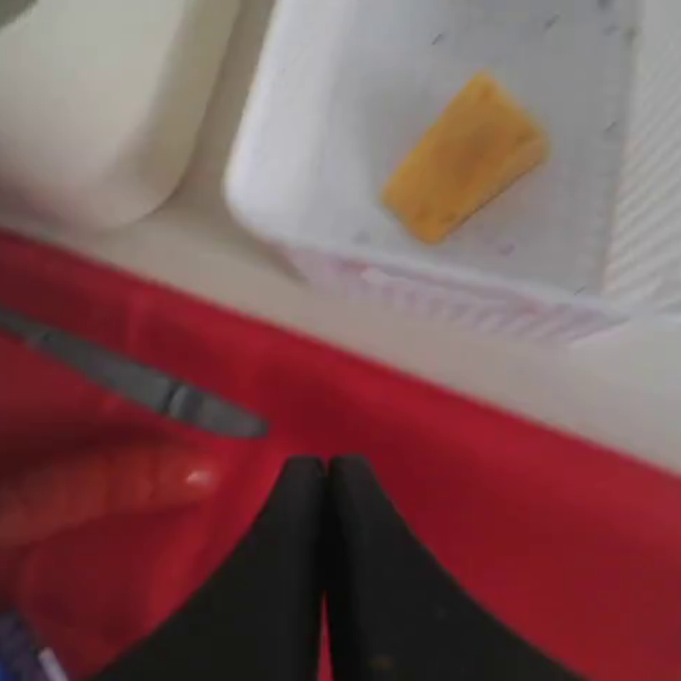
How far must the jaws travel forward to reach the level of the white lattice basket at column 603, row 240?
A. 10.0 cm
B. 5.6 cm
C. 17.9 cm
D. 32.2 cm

C

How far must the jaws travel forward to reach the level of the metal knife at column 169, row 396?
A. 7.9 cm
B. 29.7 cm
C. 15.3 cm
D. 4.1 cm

C

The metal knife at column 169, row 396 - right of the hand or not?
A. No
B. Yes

A

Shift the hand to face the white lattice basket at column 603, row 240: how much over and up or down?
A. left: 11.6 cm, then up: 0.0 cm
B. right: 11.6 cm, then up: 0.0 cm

B

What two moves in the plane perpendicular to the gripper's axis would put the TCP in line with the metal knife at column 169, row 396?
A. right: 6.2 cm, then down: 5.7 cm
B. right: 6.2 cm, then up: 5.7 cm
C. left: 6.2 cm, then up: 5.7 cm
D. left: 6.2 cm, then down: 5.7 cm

D

